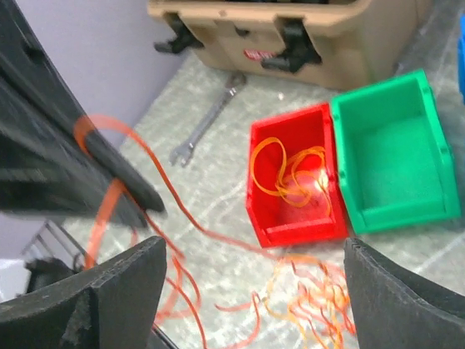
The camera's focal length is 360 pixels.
Question: When the tan toolbox at pixel (329, 45) is dragged toward the photo's centre, which side of it leads, right or left?
Answer: left

Question: Which image half, right or left, should the arm drop a lid in so it is on the other side from the part of the tan toolbox at pixel (329, 45)?
Answer: left

